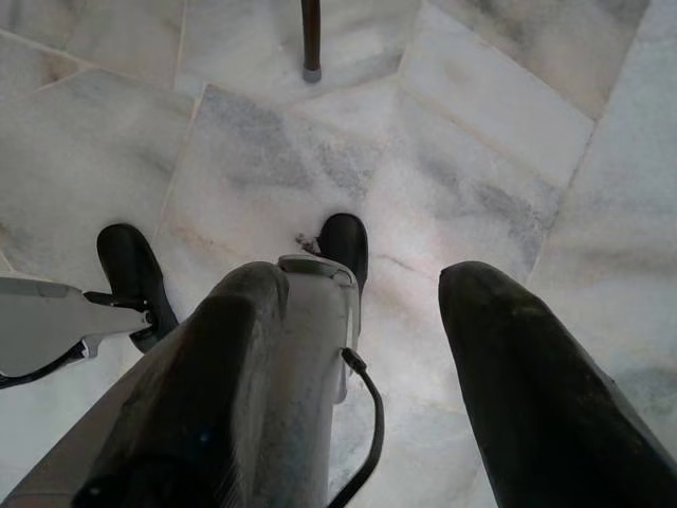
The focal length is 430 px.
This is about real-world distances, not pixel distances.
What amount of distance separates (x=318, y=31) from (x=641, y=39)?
494 millimetres

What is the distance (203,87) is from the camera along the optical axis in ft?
2.00

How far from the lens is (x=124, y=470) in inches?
2.25

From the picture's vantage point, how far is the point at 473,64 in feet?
2.04

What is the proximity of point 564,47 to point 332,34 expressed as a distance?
34.5cm

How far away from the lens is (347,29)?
2.001ft

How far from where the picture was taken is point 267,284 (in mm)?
89

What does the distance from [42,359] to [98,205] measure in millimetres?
309

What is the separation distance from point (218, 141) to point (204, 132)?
23mm

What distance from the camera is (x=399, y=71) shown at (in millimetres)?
620

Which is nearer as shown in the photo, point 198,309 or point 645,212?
point 198,309

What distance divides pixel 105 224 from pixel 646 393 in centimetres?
89.3

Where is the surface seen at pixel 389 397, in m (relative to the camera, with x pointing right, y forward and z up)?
(0.082, 0.668, -0.230)

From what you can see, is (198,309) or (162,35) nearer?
(198,309)

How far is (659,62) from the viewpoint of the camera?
2.100 feet

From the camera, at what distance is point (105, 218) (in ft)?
2.04

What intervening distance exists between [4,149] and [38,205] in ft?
0.29

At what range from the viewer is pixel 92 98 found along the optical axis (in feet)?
1.98

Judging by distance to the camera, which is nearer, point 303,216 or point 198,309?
point 198,309

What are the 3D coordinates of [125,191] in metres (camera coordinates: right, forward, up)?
(-0.310, 0.621, 0.088)

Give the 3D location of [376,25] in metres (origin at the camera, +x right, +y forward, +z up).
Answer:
(0.056, 0.611, 0.325)
